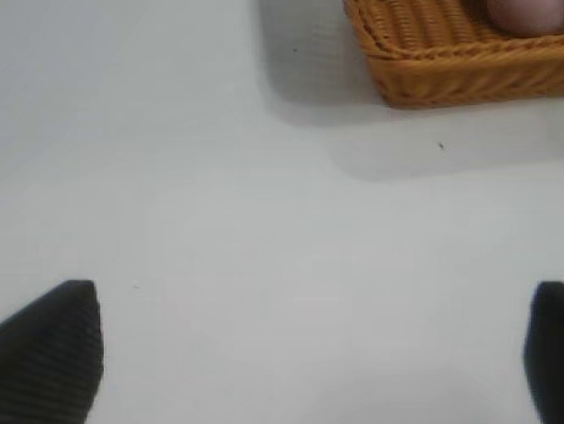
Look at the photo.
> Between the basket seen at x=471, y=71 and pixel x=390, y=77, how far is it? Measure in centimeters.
4.9cm
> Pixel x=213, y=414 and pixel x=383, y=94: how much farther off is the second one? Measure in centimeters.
9.9cm
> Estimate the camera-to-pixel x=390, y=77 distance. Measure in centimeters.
38.4cm
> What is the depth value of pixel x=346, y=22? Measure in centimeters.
48.3cm
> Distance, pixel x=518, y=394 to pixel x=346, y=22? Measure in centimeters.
29.8cm
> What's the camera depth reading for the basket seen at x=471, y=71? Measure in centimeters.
37.4cm
